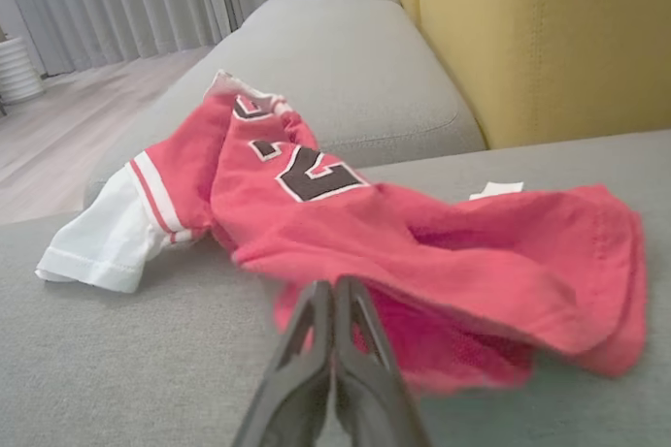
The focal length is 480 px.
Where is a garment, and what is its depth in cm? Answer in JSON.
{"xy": [502, 274], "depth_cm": 20.2}
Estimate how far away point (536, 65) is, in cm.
49.4
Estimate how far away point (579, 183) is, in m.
0.330
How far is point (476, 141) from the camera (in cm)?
61.7
